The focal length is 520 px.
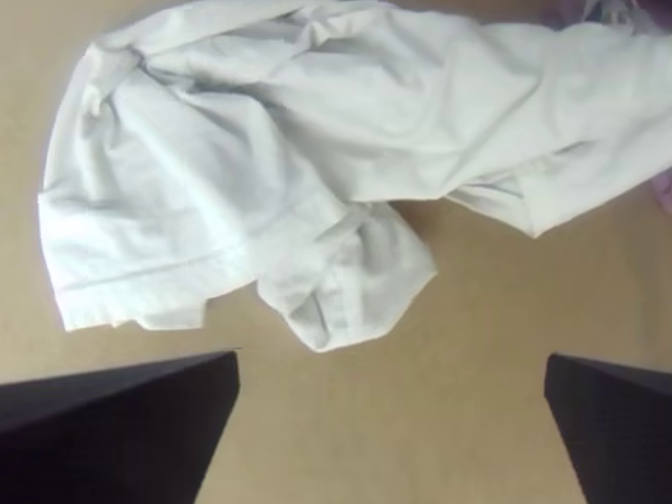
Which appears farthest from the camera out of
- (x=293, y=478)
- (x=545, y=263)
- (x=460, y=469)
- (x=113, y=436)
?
(x=545, y=263)

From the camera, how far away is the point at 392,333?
350 mm

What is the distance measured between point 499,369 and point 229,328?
0.697 feet

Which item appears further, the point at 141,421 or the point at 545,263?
the point at 545,263

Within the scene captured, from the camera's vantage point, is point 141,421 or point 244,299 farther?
point 244,299

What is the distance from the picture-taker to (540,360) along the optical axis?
0.410m

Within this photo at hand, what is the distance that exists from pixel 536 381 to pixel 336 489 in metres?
0.197

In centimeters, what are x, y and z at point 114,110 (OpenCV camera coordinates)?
(-13.1, -8.1, 28.0)

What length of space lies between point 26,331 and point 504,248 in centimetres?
35.8

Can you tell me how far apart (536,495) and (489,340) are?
5.42 inches

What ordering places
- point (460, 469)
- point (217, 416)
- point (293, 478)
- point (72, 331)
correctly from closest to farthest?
point (217, 416) → point (72, 331) → point (293, 478) → point (460, 469)

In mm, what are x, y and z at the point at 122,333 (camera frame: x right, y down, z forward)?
(-118, 45, 270)

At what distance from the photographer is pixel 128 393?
0.070m

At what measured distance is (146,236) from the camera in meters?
0.269

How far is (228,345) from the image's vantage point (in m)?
0.297

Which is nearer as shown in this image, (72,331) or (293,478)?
(72,331)

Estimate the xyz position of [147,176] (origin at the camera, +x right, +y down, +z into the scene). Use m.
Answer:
(-0.105, -0.041, 0.275)

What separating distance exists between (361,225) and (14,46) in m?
0.256

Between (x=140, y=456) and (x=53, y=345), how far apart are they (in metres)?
0.216

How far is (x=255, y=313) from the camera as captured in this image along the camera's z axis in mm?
310

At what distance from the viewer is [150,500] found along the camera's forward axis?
7.4 cm

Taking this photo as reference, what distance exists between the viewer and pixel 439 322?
371mm

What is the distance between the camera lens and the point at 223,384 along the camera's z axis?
10.4cm
